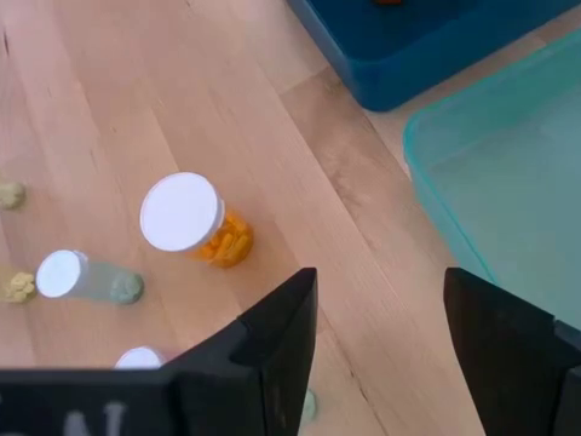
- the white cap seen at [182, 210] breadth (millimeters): 42
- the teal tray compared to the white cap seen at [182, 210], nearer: white cap
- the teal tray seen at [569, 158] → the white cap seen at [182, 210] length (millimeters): 237
